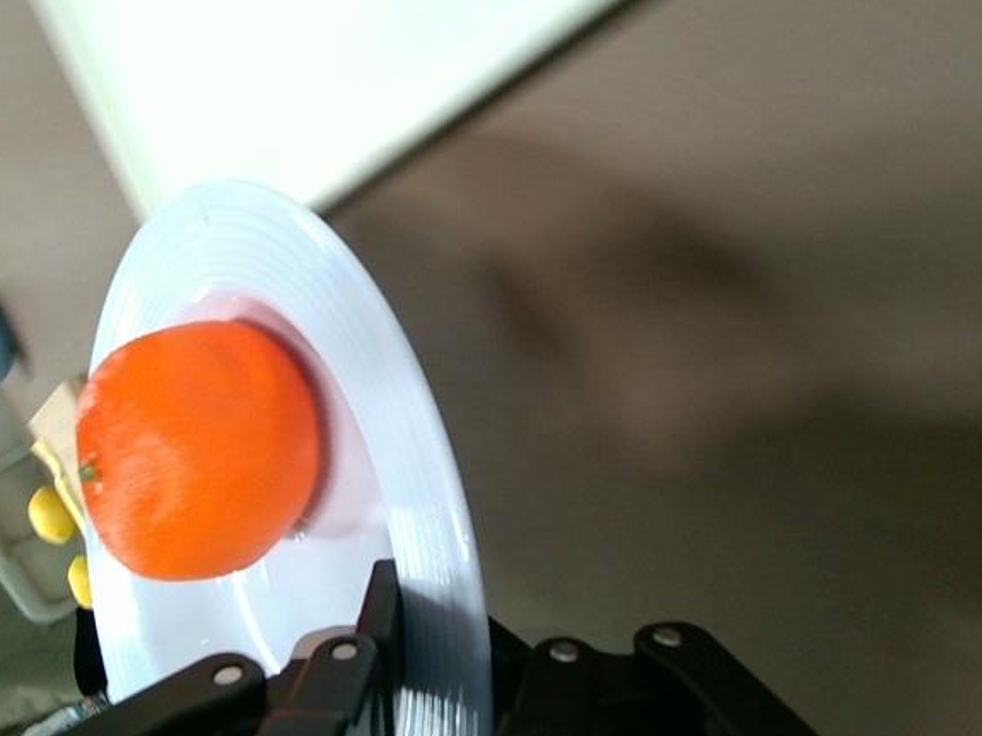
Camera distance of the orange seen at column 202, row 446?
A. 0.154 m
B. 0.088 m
A
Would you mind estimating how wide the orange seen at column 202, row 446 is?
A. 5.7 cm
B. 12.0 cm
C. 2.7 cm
A
